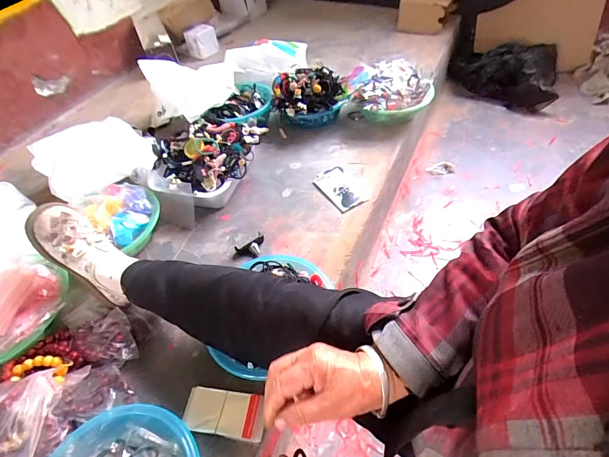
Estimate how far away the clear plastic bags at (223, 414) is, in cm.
56.1
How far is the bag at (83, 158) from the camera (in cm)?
96.3
